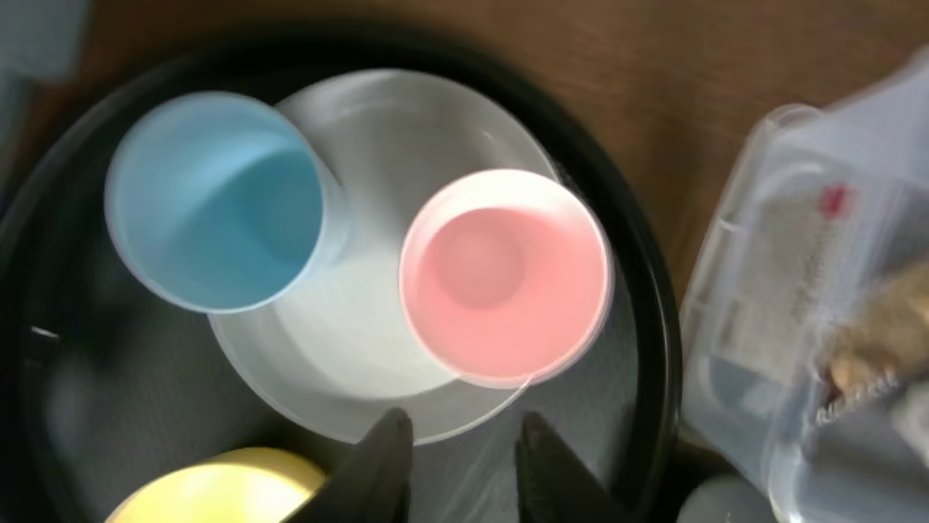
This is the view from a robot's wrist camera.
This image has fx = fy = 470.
[request] Suppose this picture is shown in an ordinary, unmirrored preview. Does the pink cup at <504, 259> appear on the left or right side of the small light-blue cup at <224, 198>?
[reply] Right.
[request] If this image were rotated 180 degrees, which side of the small light-blue cup at <224, 198> would the gripper be on, right or left?
[reply] Left.
